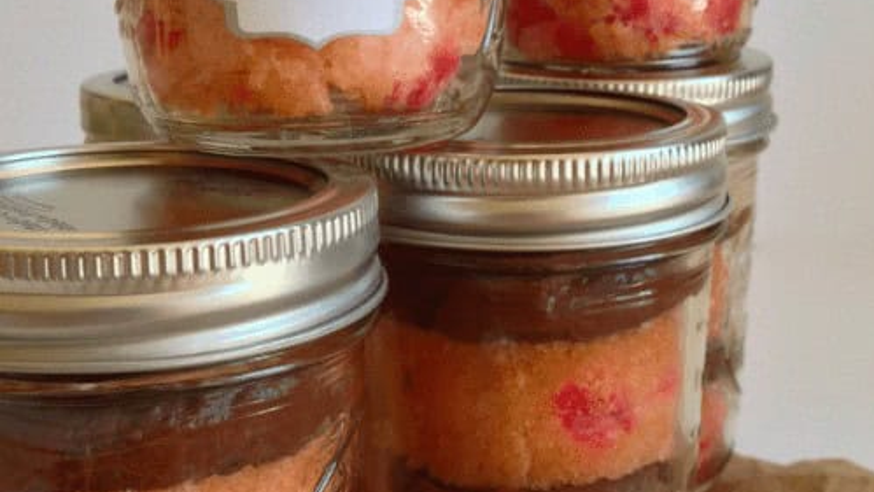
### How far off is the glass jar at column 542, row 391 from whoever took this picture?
Around 16.5in.

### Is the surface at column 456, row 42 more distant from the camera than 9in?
Yep.

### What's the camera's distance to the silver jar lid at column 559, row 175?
Around 16.3in.

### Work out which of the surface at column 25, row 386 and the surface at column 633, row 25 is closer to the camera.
The surface at column 25, row 386.

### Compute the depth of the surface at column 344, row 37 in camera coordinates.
Around 15.5in.

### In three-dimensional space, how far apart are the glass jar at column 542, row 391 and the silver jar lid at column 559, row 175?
Around 1.6in.

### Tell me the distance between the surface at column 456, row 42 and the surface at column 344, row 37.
Around 1.1in.

